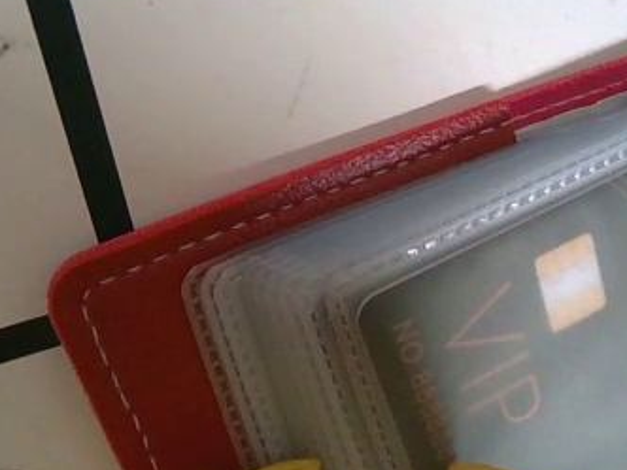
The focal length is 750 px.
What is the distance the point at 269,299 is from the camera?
3.21 inches

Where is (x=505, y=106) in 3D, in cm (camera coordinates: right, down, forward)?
(2.4, -1.6, 9.1)

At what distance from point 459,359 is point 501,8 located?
4.3 centimetres

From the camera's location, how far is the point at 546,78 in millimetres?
95

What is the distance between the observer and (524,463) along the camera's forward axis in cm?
9.4

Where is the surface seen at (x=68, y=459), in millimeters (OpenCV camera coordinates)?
(-28, 26, 89)

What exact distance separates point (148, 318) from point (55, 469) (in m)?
0.022

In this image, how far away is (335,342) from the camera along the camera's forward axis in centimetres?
8.2

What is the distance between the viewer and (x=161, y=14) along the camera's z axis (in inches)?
3.05

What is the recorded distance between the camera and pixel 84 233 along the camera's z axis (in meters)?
0.082

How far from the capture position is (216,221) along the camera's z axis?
0.272 feet

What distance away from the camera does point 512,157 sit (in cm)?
8.8

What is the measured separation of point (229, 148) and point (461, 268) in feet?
0.096

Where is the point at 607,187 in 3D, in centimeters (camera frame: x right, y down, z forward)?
(3.5, -0.6, 8.7)

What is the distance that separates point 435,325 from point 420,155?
20 mm

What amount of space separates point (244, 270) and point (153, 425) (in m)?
0.021

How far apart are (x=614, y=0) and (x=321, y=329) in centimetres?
5.8

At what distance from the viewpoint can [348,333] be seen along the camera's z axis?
81 mm
